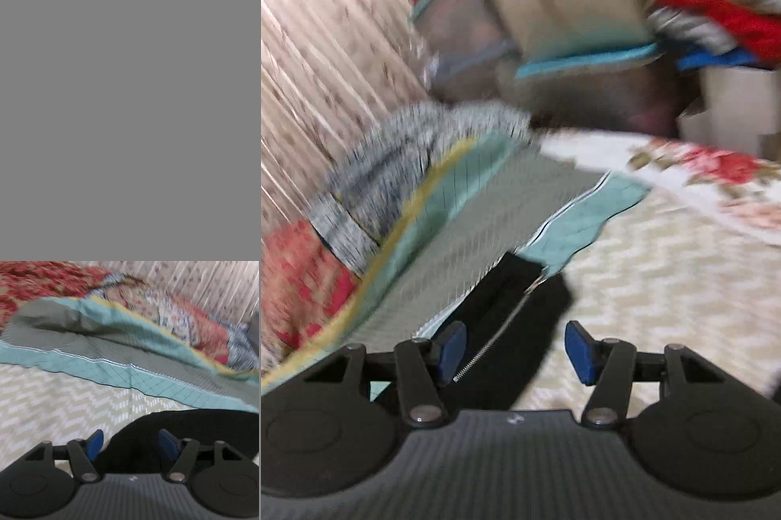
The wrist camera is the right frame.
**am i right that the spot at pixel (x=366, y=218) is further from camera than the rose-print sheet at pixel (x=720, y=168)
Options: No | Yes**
Yes

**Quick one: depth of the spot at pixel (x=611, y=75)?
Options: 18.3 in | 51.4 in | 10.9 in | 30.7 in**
18.3 in

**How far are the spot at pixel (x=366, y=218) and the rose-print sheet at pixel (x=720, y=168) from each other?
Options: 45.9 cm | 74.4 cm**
74.4 cm

